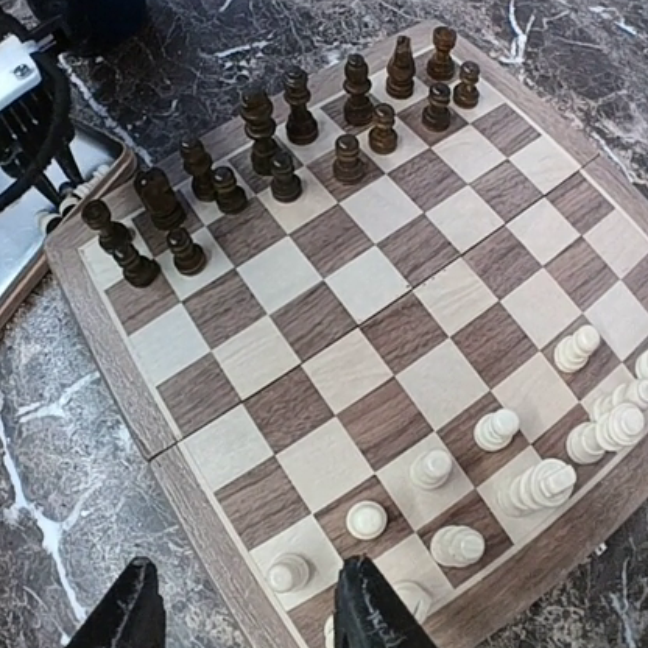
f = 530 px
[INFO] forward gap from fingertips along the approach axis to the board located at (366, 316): 15.0 centimetres
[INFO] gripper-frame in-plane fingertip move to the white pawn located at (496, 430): 9.3 centimetres to the right, then 3.3 centimetres down
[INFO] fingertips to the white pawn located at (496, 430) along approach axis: 8.4 centimetres
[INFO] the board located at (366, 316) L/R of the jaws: Right
